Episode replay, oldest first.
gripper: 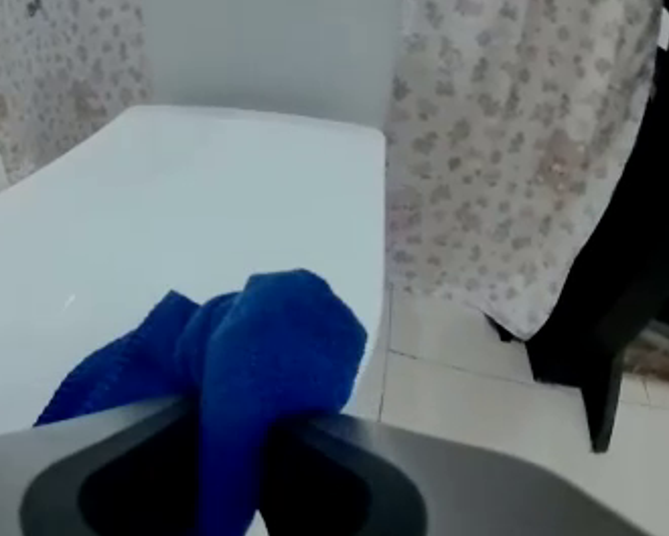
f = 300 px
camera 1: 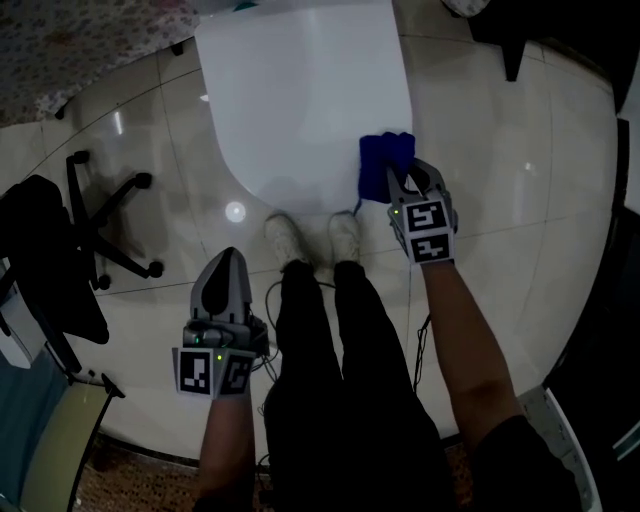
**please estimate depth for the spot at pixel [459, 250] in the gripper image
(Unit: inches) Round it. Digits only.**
28

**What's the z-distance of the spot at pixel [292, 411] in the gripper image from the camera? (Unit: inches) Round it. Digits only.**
4

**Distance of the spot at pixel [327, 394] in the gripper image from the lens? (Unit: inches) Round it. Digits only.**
4

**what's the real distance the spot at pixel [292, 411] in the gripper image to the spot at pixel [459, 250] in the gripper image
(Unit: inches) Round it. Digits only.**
28

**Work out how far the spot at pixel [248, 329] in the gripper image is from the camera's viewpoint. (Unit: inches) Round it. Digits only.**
4

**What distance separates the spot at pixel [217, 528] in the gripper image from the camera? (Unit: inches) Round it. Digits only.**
3

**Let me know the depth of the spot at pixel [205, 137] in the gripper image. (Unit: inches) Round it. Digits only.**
11

